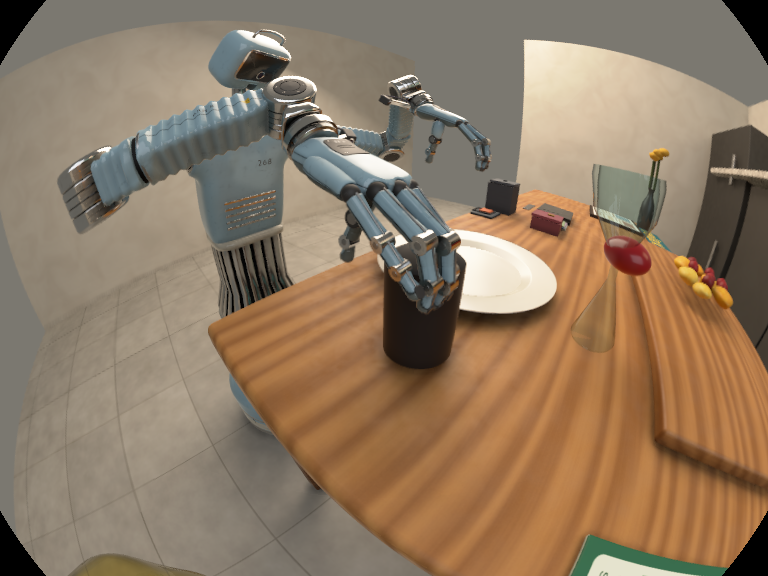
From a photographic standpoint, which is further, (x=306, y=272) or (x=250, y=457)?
(x=306, y=272)

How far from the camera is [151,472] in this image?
0.647 metres

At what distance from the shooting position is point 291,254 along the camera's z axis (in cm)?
254.1

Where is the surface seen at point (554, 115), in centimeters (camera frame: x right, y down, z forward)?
(216.4, -218.9, 241.2)

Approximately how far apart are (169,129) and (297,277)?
6.591ft

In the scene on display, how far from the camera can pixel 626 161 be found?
6.619 feet

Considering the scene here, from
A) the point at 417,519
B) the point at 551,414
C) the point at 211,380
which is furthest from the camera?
the point at 211,380

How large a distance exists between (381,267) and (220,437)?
1065 mm

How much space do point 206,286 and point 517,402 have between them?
2.431 metres

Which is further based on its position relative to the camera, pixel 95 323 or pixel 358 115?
pixel 358 115

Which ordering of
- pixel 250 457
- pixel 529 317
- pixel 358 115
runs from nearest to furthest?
pixel 529 317 < pixel 250 457 < pixel 358 115

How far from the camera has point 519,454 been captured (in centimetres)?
22.6

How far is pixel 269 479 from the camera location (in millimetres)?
780

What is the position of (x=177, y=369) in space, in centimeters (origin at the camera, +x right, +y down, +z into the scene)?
(-120.8, 47.7, 119.0)

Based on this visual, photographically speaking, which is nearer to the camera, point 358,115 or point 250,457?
point 250,457

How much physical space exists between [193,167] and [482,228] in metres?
0.886

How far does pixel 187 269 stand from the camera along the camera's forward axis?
2.280 m

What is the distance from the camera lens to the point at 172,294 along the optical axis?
6.123 ft

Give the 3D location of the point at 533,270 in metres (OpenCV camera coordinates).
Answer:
(0.351, -0.041, 0.561)

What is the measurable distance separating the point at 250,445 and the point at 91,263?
8.926 ft

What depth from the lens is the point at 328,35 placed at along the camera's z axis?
8.220 ft

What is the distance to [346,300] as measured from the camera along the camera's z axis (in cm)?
48.3

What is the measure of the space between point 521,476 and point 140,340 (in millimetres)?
2219
